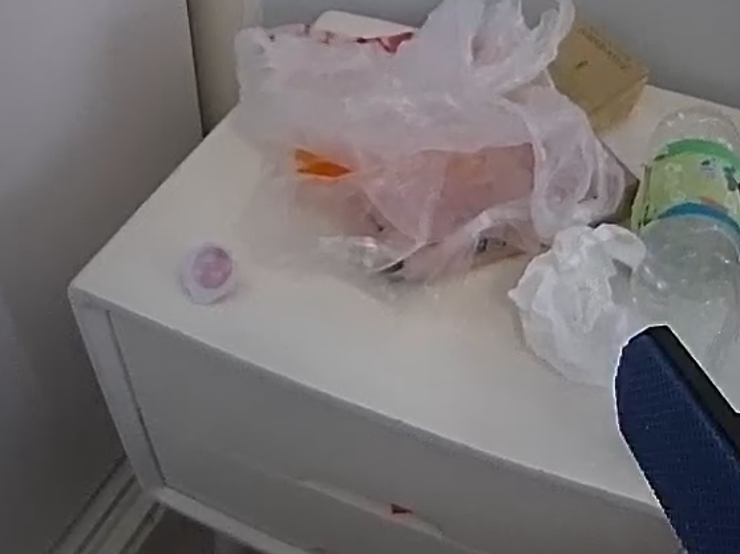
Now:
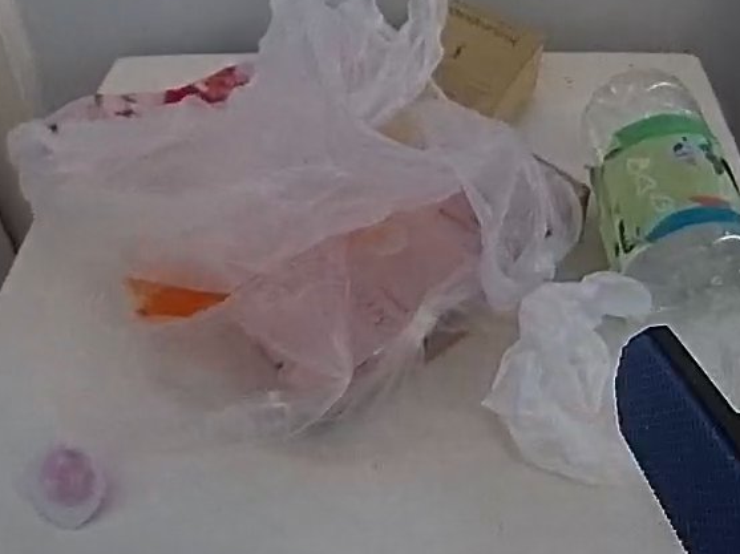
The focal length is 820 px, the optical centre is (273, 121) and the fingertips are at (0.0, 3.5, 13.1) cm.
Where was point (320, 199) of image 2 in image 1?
[435, 119]
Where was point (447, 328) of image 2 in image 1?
[501, 238]
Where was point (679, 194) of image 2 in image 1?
[692, 193]
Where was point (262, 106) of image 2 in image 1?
[416, 53]
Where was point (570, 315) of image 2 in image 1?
[586, 250]
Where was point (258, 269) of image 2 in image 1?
[382, 158]
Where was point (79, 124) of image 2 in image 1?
[290, 39]
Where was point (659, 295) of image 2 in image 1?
[651, 253]
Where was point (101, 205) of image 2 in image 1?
[289, 96]
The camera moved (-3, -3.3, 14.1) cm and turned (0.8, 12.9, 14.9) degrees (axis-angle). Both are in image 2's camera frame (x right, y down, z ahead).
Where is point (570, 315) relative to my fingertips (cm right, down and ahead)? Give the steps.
In image 1: (586, 250)
Lens distortion: large, but it has little effect on this depth
Corrected for the turn = (586, 250) rotated by (-0.8, -12.9, -14.9) degrees = (413, 197)
Disparity in x = 413 - 570 = -157 px
Pixels from centre = 413 - 273 = 140 px
Depth = (focal length * move right - pixels from centre * move ahead) / disparity = (820 * (-3) - 140 * 14.1) / (-157) = (-2460 - 1974) / (-157) = -4434 / (-157) = 28.2 cm
Right of the camera ≈ 10.9 cm
Down from the camera ≈ 7.1 cm
Offset = (right, down, depth) - fingertips = (10.9, 7.1, 28.2) - (0.0, 3.5, 13.1) = (10.9, 3.6, 15.1) cm
Between the fingers? no
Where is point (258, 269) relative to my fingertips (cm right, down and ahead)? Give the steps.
In image 1: (382, 158)
Lens distortion: small
Corrected for the turn = (382, 158) rotated by (-0.8, -12.9, -14.9) degrees = (206, 164)
Disparity in y = 164 - 269 = -105 px
Pixels from centre = 164 - 121 = 43 px
Depth = (focal length * move down - pixels from centre * move ahead) / disparity = (820 * (-3.3) - 43 * 14.1) / (-105) = (-2706 - 606.3) / (-105) = -3312.3 / (-105) = 31.5 cm
Right of the camera = (x - centre x) * depth / focal length = (258 - 273) * 31.5 / 820 = -0.6 cm
Down from the camera = (y - centre y) * depth / focal length = (269 - 121) * 31.5 / 820 = 5.7 cm
Offset = (right, down, depth) - fingertips = (-0.6, 5.7, 31.5) - (0.0, 3.5, 13.1) = (-0.6, 2.2, 18.4) cm
Between the fingers? no
